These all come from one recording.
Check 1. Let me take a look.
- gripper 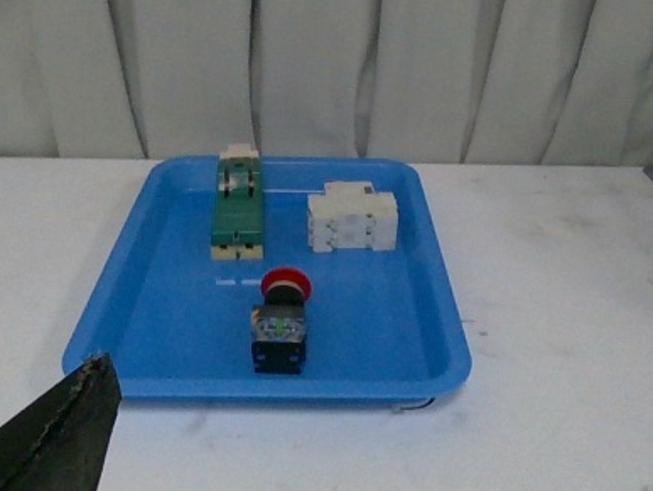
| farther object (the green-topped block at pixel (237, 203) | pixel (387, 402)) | The green-topped block at pixel (237, 203). |
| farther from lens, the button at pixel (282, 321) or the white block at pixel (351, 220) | The white block. |
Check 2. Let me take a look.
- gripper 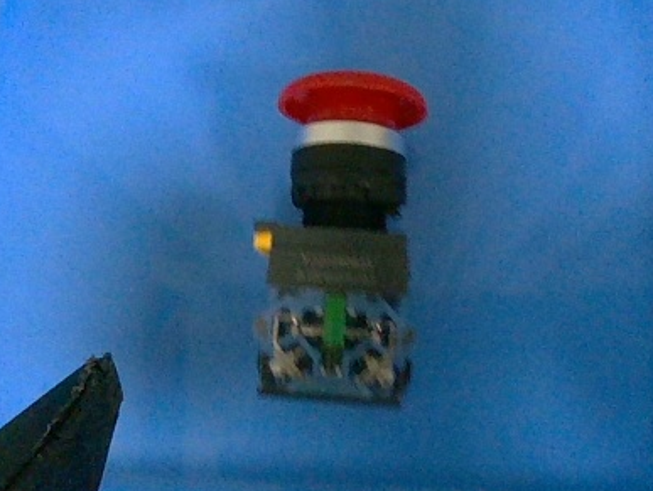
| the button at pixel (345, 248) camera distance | 0.151 m. |
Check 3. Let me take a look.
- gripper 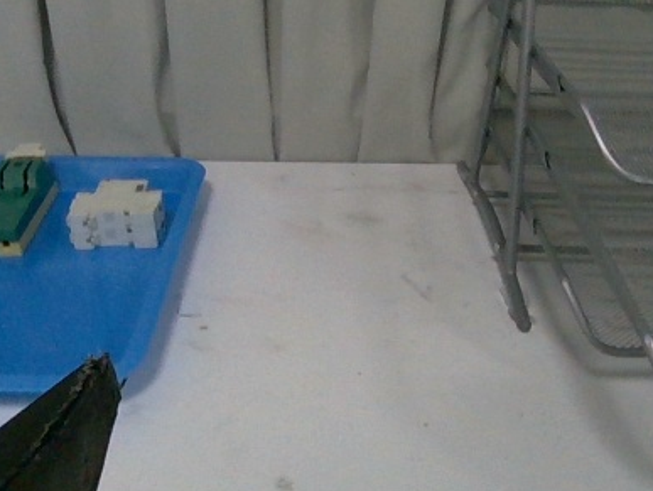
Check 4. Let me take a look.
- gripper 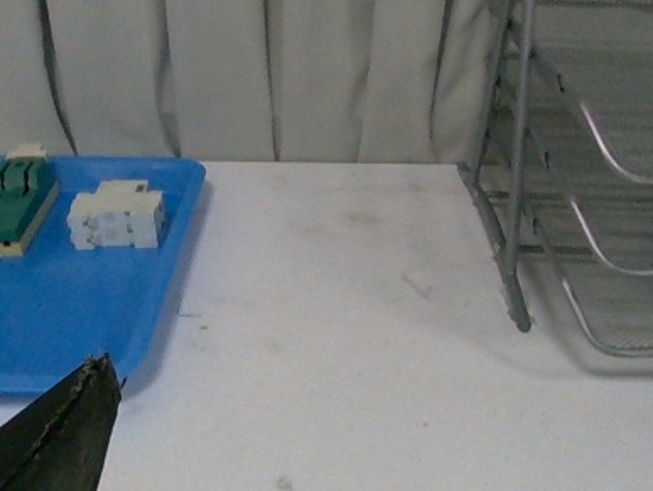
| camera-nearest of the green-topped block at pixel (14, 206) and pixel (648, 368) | Pixel (648, 368). |
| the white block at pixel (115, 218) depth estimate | 0.566 m. |
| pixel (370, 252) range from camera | 0.603 m. |
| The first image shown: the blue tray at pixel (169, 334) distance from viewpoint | 0.498 m. |
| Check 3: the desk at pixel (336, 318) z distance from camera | 0.522 m. |
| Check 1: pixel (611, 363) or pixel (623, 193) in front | Pixel (611, 363). |
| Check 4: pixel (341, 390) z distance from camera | 0.459 m. |
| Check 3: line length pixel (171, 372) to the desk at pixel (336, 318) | 0.131 m. |
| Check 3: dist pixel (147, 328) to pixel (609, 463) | 0.306 m. |
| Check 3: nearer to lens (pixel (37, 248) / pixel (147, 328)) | Pixel (147, 328). |
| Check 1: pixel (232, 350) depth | 0.486 m. |
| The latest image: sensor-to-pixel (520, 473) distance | 0.405 m. |
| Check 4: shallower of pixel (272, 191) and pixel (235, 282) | Pixel (235, 282). |
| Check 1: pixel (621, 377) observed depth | 0.475 m. |
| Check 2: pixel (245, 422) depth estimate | 0.173 m. |
